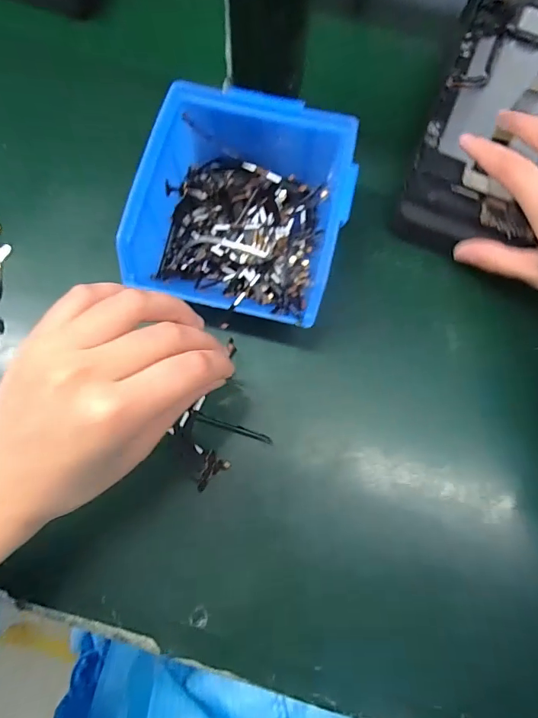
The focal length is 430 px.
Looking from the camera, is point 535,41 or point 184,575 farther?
point 535,41

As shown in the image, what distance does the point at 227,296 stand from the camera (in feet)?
0.907

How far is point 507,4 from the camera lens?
36.1cm

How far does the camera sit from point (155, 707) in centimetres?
29.9

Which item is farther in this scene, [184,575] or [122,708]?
[122,708]

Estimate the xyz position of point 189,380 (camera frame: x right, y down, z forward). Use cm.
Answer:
(-3.3, 0.9, 18.0)

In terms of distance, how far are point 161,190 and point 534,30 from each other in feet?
1.102

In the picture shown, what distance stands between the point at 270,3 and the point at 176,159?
10.5 cm

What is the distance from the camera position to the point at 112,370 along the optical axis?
16.8cm

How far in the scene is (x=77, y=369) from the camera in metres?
0.167

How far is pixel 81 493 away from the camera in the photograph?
19.3 centimetres

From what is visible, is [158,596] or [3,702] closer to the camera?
[158,596]

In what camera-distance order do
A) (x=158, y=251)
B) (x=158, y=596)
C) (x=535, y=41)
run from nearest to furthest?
(x=158, y=596) → (x=158, y=251) → (x=535, y=41)

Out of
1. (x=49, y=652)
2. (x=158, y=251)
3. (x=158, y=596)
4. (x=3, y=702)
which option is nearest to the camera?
(x=158, y=596)

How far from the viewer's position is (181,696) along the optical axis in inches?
12.17

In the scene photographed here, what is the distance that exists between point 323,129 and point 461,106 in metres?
0.130

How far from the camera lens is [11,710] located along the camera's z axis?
1.521 ft

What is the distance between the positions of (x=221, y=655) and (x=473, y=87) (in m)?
0.435

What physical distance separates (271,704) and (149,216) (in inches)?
13.82

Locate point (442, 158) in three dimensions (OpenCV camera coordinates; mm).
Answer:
(125, -144, 309)

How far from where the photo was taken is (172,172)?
0.291 metres

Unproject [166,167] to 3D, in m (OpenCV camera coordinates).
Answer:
(-0.067, -0.125, 0.280)
